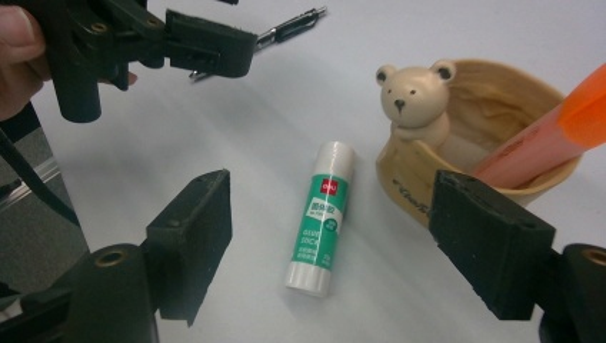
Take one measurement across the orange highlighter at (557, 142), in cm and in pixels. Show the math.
Actual size ≈ 1.8 cm
Endpoints: (539, 120), (569, 158)
Apparent size = sqrt((569 - 539)^2 + (158 - 120)^2) = 48 px
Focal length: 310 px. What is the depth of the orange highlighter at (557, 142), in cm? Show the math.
Distance from the camera = focal length * actual size / apparent size = 310 * 1.8 / 48 = 11.6 cm
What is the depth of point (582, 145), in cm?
11.1
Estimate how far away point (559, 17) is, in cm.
25.5
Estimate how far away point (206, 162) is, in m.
0.25
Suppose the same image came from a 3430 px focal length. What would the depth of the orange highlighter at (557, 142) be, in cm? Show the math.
Distance from the camera = focal length * actual size / apparent size = 3430 * 1.8 / 48 = 128.6 cm
